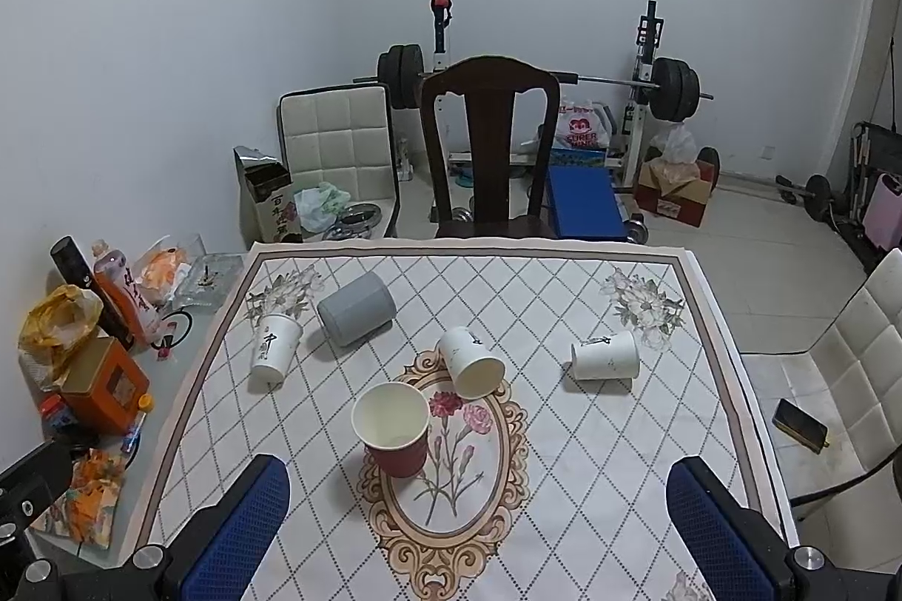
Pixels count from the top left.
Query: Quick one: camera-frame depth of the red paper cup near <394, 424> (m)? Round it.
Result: The camera is 0.51m from the red paper cup near <394, 424>.
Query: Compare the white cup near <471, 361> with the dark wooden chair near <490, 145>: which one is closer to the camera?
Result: The closer one is the white cup.
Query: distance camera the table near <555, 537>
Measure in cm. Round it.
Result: About 50cm.
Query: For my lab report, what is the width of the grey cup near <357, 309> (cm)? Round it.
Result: Looks like 11cm.
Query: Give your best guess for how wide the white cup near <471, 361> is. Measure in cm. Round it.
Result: Best guess: 6cm.
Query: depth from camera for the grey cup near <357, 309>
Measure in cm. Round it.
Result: 67cm.
